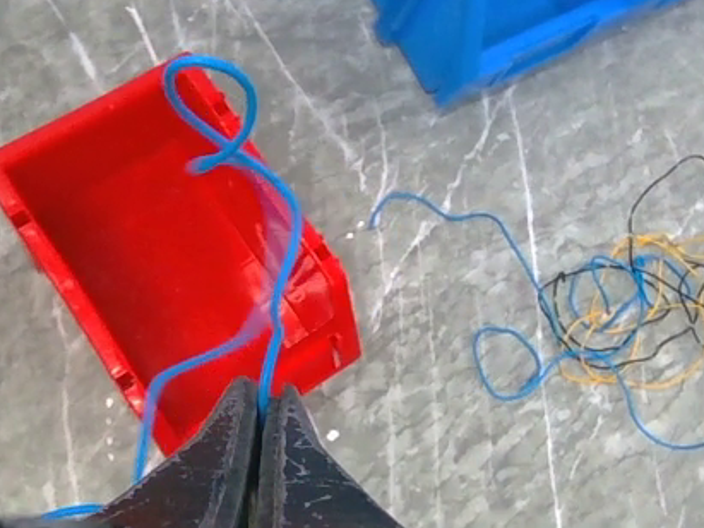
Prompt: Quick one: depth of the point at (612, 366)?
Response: 49.2 centimetres

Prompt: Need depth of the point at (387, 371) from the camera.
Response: 44.7 centimetres

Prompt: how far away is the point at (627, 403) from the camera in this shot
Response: 48.9 centimetres

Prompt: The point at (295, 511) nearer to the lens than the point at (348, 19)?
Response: Yes

